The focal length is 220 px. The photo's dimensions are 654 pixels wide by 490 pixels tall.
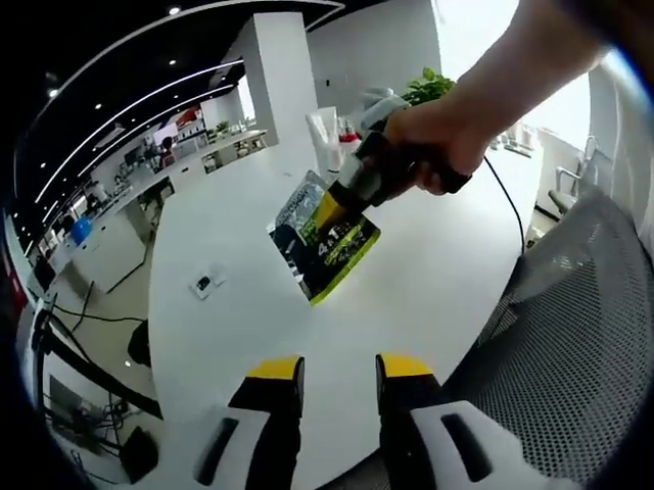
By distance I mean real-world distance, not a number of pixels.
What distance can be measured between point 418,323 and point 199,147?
3.771 metres

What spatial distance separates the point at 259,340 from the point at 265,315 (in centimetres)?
3.4

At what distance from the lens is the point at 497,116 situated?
0.115 meters

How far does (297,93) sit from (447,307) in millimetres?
3087

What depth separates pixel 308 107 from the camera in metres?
2.430

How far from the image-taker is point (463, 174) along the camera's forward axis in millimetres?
176

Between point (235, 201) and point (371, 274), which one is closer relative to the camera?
point (371, 274)

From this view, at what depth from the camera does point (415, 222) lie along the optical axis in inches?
13.22

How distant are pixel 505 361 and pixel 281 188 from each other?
564mm

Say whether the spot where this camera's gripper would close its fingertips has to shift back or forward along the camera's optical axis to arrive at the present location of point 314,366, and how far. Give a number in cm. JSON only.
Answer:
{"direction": "forward", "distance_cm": 6.4}

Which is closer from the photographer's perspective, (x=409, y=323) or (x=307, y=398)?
(x=307, y=398)

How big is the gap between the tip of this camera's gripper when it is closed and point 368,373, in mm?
83

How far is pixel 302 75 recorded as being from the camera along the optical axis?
209.9 centimetres

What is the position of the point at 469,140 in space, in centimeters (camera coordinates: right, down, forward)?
(11.7, -10.3, 14.2)

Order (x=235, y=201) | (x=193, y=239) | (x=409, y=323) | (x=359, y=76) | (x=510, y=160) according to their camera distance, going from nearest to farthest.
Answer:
(x=409, y=323) < (x=193, y=239) < (x=235, y=201) < (x=510, y=160) < (x=359, y=76)

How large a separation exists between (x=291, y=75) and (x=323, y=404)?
318.7 centimetres

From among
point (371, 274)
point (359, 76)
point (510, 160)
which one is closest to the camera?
point (371, 274)

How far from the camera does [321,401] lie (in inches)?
6.36

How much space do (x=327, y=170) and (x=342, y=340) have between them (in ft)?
0.879

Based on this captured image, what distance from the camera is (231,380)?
181 mm

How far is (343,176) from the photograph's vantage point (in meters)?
0.210

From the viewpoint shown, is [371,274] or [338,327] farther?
[371,274]

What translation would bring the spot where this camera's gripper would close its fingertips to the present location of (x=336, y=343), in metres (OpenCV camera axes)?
(0.002, 0.036, 0.081)

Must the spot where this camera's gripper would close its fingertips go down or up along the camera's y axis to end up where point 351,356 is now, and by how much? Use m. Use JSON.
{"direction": "down", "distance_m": 0.045}

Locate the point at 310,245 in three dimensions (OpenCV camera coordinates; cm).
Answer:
(-3.1, -1.4, 25.1)

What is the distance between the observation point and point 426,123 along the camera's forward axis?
15.3 cm

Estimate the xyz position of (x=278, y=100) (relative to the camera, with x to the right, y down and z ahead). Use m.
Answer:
(-0.746, -2.003, 2.141)
